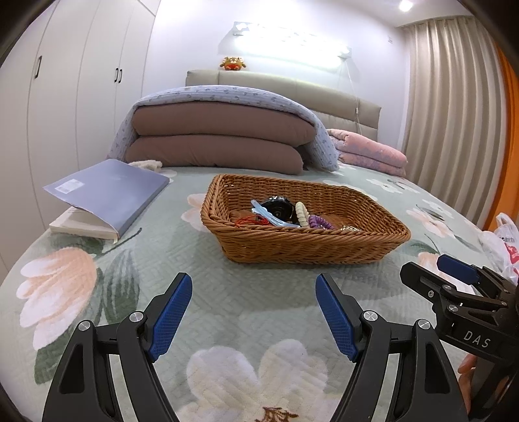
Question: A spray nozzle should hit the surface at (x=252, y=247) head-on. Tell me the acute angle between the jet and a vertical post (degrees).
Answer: 62°

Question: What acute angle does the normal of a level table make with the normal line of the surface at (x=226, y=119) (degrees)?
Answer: 80°

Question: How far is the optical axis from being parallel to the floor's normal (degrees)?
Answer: 65°

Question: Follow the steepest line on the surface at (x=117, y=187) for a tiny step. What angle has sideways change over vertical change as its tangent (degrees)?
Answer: 70°

